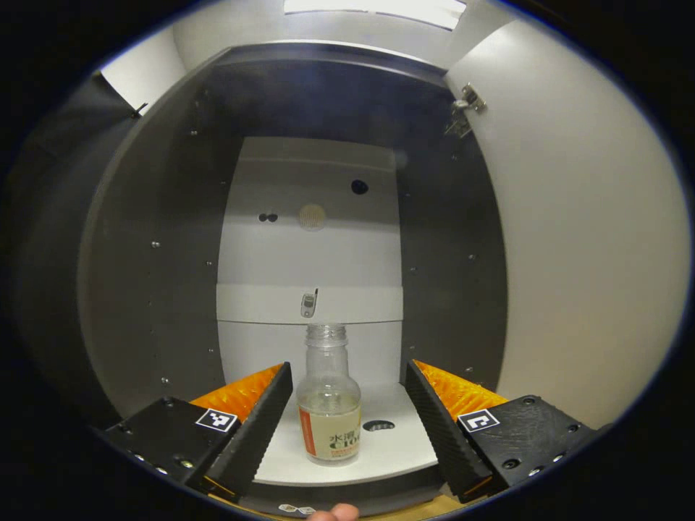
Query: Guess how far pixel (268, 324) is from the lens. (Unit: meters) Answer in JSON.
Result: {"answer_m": 0.372}
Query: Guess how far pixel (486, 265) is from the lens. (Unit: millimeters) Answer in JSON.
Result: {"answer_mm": 216}
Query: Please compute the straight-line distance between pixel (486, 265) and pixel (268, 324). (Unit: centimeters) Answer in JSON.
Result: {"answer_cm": 34.6}
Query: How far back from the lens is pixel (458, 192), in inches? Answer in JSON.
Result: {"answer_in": 10.3}
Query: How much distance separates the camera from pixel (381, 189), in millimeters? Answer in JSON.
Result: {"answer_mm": 459}
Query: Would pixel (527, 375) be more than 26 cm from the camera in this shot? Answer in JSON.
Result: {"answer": false}
